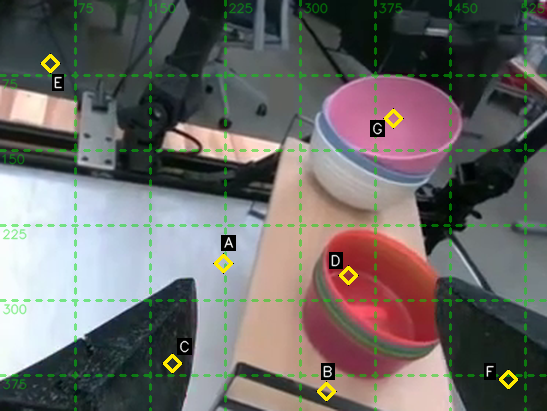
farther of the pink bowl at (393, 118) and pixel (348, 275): The pink bowl at (393, 118)
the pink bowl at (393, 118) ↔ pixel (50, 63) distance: 89.2in
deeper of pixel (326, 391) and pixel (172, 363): Pixel (326, 391)
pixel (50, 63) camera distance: 92.2in
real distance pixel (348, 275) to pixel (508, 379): 14.2in
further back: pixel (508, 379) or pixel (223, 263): Pixel (223, 263)
